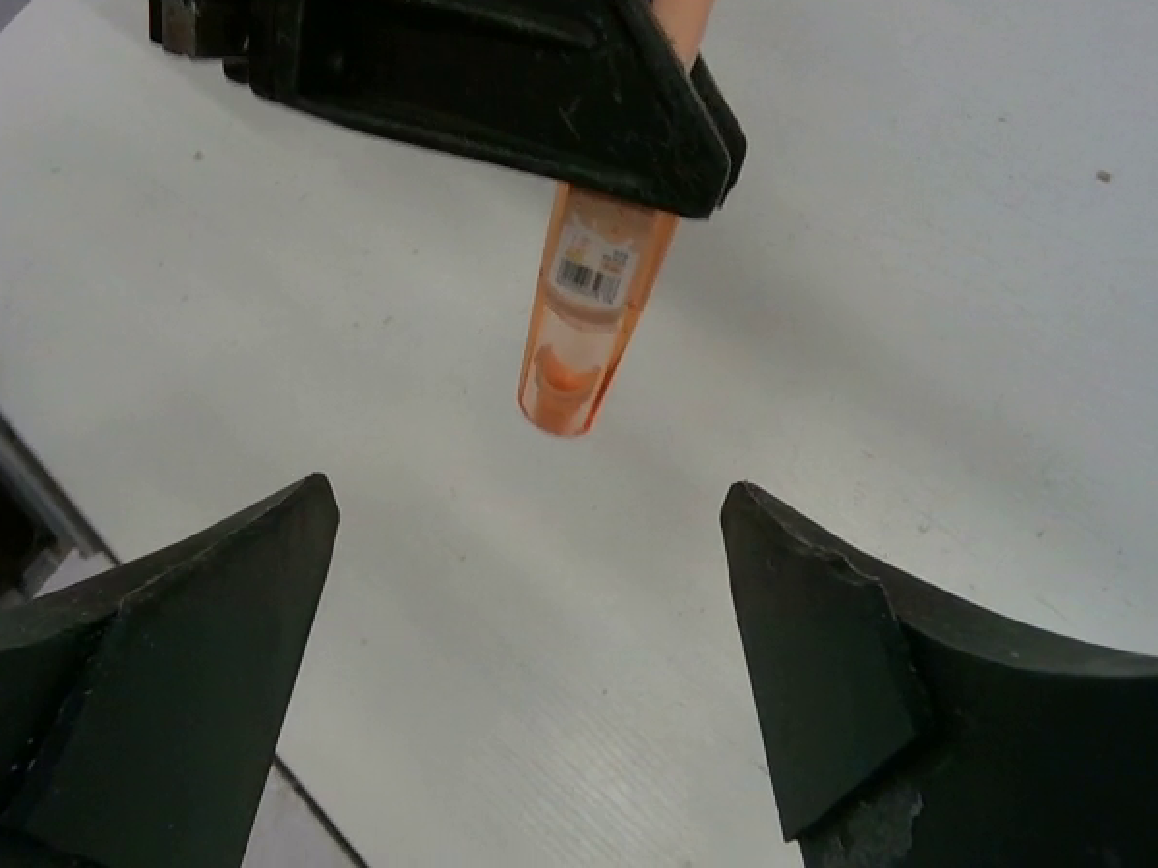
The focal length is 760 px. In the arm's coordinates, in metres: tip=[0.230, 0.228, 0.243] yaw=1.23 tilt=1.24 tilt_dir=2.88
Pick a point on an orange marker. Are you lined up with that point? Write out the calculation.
Orange marker: at (607, 244)
Going straight down, the gripper lands at: (656, 606)
Gap right in the picture ≈ 0.018 m (measured in the arm's xy plane; from this camera angle, the point appears left of the landing spot)
Gap up in the picture ≈ 0.050 m
Picture right, in the arm's axes = (cos(yaw), sin(yaw)) = (cos(1.23), sin(1.23)) = (0.334, 0.942)
Picture up, in the arm's axes = (-sin(yaw), cos(yaw)) = (-0.942, 0.334)
Move = gap right × picture right + gap up × picture up = 0.018 × (0.334, 0.942) + 0.050 × (-0.942, 0.334) = (-0.041, 0.034) m
New position = tip + move = (0.230, 0.228) + (-0.041, 0.034) = (0.189, 0.262) m
Distance to move = √((-0.041)² + 0.034²) = 0.053 m
Lined up (within 0.02 m)? 0.053 ≥ 0.02, so no
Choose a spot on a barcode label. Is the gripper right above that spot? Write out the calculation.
Barcode label: at (590, 283)
Going straight down, the gripper lands at: (656, 606)
Gap right in the picture ≈ 0.014 m (measured in the arm's xy plane; from this camera angle, the point appears left of the landing spot)
Gap up in the picture ≈ 0.045 m
Picture right, in the arm's axes = (cos(yaw), sin(yaw)) = (cos(1.23), sin(1.23)) = (0.334, 0.942)
Picture up, in the arm's axes = (-sin(yaw), cos(yaw)) = (-0.942, 0.334)
Move = gap right × picture right + gap up × picture up = 0.014 × (0.334, 0.942) + 0.045 × (-0.942, 0.334) = (-0.038, 0.028) m
New position = tip + move = (0.230, 0.228) + (-0.038, 0.028) = (0.192, 0.256) m
Distance to move = √((-0.038)² + 0.028²) = 0.047 m
Lined up (within 0.02 m)? 0.047 ≥ 0.02, so no
